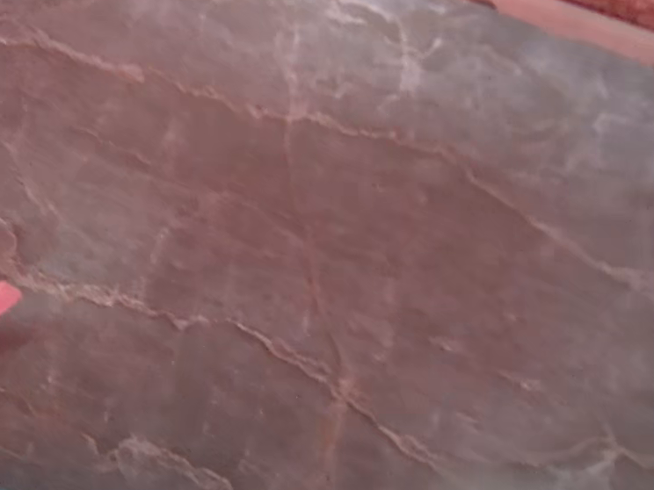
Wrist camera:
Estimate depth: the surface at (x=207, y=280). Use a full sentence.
From the look of it, the surface at (x=207, y=280) is 17.6 cm from the camera.
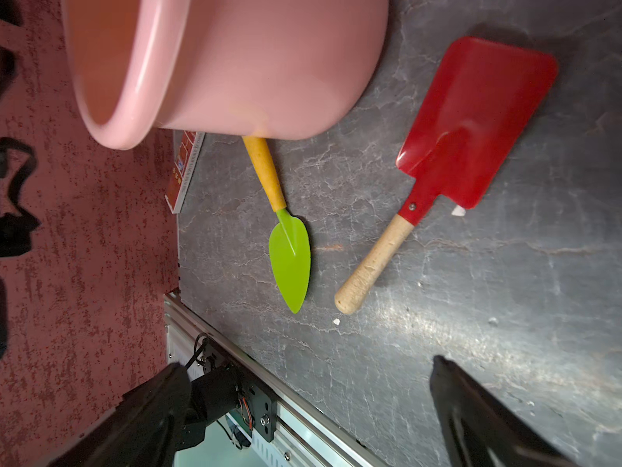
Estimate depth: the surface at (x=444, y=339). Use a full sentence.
From the look of it, the surface at (x=444, y=339) is 21.3 cm from the camera.
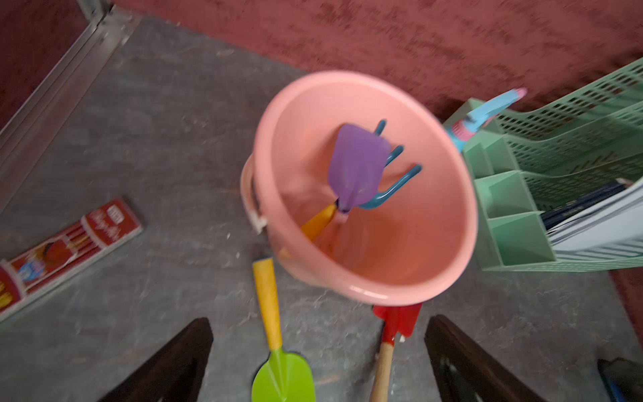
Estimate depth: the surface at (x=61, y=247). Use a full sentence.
From the look of it, the surface at (x=61, y=247) is 24.4 cm from the camera.
